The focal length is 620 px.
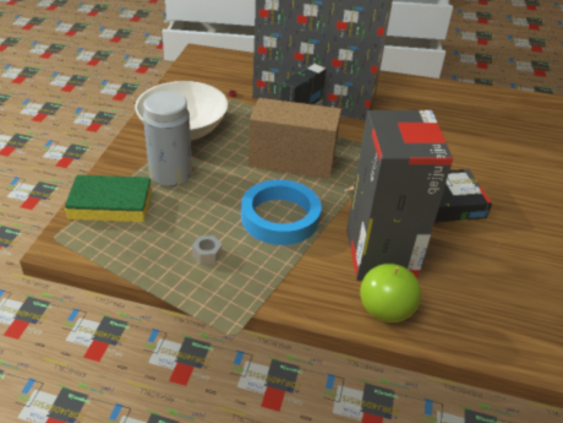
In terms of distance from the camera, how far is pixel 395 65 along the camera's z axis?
5.966 feet

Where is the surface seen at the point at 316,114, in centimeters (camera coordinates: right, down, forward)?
(4.7, -13.4, 87.0)

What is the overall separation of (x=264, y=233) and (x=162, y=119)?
0.196 metres

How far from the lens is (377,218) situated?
27.07 inches

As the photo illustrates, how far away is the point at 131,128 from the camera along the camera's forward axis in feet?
3.182

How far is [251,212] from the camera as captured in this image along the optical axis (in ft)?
2.610

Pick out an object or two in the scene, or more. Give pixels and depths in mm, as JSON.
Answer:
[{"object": "box", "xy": [397, 189], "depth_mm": 662}, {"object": "jar", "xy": [168, 137], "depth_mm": 804}, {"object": "nut", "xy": [207, 244], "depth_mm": 770}]

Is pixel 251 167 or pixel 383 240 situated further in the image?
pixel 251 167

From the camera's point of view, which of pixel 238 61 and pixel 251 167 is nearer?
pixel 251 167

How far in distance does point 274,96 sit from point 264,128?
19.4 centimetres

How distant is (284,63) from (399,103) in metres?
0.210

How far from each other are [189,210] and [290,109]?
0.660 ft

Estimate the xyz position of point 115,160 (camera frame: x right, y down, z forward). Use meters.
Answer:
(-0.246, -0.077, 0.905)

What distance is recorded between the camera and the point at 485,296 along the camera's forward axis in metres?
0.747

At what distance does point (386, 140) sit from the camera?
25.89 inches

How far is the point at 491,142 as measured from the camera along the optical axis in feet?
3.241

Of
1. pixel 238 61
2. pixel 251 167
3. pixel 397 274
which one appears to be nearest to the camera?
pixel 397 274

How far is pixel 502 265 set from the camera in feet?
2.583
